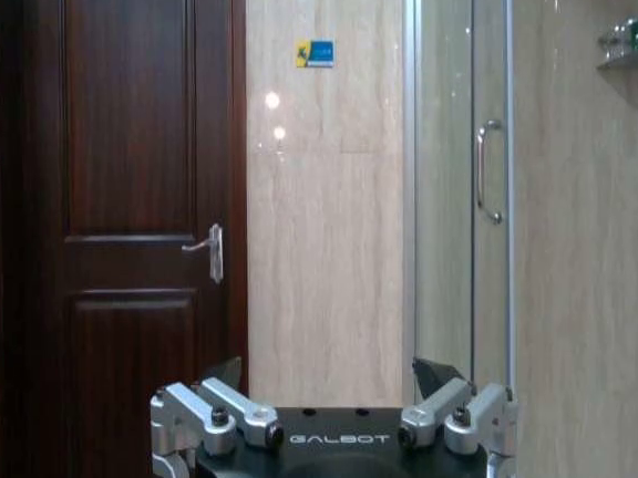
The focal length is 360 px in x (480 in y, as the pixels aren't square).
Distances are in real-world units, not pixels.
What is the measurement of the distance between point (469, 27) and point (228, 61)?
70.2 centimetres

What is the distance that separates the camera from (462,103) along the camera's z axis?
853 mm

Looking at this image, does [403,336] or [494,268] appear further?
[403,336]

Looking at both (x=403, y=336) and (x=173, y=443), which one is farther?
(x=403, y=336)

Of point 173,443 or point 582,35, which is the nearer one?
point 173,443

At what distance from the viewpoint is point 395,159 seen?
3.927 ft

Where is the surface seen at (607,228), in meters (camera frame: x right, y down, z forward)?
(0.988, -0.026, 1.247)

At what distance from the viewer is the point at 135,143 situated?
3.958ft

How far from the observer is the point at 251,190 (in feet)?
3.759

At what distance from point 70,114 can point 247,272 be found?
731mm

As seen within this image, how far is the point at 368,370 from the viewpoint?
1.169 m

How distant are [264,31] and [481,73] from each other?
0.689 meters

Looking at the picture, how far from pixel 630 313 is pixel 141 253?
167.7 centimetres

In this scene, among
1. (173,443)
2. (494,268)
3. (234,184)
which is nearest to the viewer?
(173,443)

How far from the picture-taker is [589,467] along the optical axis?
4.007 ft

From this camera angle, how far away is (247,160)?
114.3 centimetres

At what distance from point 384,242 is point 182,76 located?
807 millimetres

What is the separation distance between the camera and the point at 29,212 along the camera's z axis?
1.160 metres

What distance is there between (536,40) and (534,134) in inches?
9.36

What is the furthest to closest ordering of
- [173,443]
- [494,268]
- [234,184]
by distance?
[234,184] → [494,268] → [173,443]

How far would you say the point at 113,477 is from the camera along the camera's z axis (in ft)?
3.866

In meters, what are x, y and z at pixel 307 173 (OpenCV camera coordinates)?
(-0.036, -0.160, 1.166)

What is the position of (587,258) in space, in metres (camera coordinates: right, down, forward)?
(0.917, 0.050, 1.240)
